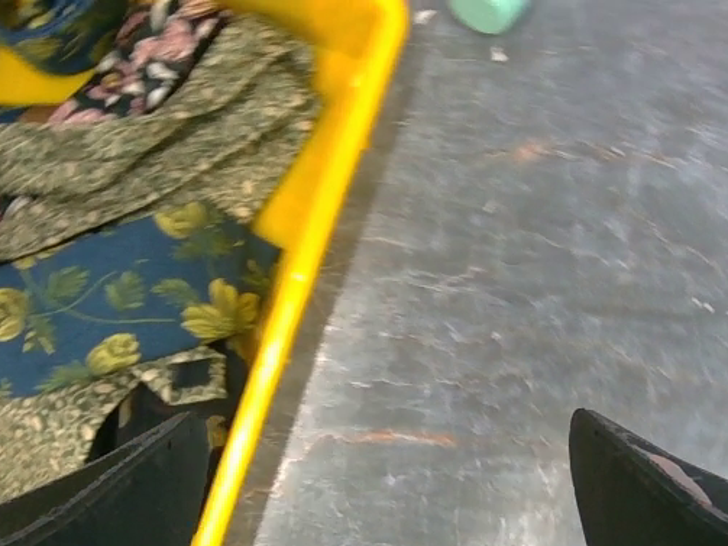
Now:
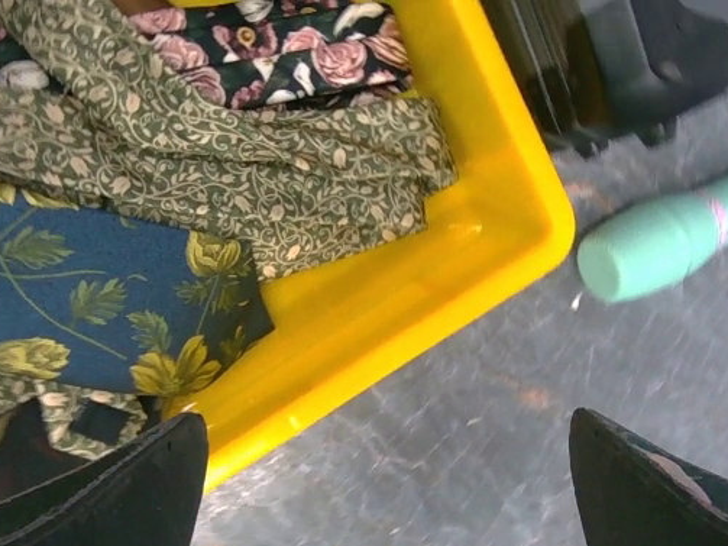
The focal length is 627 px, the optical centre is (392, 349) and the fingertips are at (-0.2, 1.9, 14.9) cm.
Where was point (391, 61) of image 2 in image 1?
[204, 12]
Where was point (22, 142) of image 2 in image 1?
[27, 234]
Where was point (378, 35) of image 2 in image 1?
[184, 5]
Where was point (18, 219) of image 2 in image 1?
[43, 271]
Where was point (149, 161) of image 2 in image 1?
[105, 193]
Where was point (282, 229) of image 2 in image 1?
[225, 175]
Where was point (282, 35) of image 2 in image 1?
[131, 59]
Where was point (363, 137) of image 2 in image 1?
[217, 71]
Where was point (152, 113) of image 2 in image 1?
[82, 163]
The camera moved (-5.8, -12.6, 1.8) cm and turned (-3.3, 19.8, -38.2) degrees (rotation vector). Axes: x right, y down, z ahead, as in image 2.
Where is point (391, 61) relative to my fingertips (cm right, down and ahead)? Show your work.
Same point in image 1: (204, 12)
Lens distortion: small
Without the rotation = (204, 12) rotated by (3.3, -19.8, 38.2) degrees = (260, -200)
Disparity in y = -200 − 61 = -261 px
Pixels from centre = -200 − 349 = -549 px
Depth = (focal length × move down − pixels from centre × move ahead) ÷ disparity = (627 × (-12.6) − (-549) × 1.8) ÷ (-261) = (-7900.2 − (-988.2)) ÷ (-261) = -6912 ÷ (-261) = 26.5 cm
Right of the camera = (x − centre x) × depth ÷ focal length = (391 − 392) × 26.5 ÷ 627 = 0.0 cm
Down from the camera = (y − centre y) × depth ÷ focal length = (61 − 349) × 26.5 ÷ 627 = -12.2 cm
From the fingertips = (right, down, depth) − fingertips = (0.0, -12.2, 26.5) − (-0.2, 1.9, 14.9) = (0.2, -14.1, 11.6) cm
If I closed now, would that point be between the fingertips? no
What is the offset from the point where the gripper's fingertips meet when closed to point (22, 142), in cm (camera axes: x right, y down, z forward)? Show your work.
Same point in image 1: (27, 234)
Lens distortion: small
Without the rotation = (27, 234) rotated by (3.3, -19.8, 38.2) degrees = (-111, -191)
Disparity in y = -191 − 142 = -333 px
Pixels from centre = -191 − 349 = -540 px
Depth = (focal length × move down − pixels from centre × move ahead) ÷ disparity = (627 × (-12.6) − (-540) × 1.8) ÷ (-333) = (-7900.2 − (-972)) ÷ (-333) = -6928.2 ÷ (-333) = 20.8 cm
Right of the camera = (x − centre x) × depth ÷ focal length = (22 − 392) × 20.8 ÷ 627 = -12.3 cm
Down from the camera = (y − centre y) × depth ÷ focal length = (142 − 349) × 20.8 ÷ 627 = -6.9 cm
From the fingertips = (right, down, depth) − fingertips = (-12.3, -6.9, 20.8) − (-0.2, 1.9, 14.9) = (-12.1, -8.8, 5.9) cm
If I closed now, would that point be between the fingertips? no
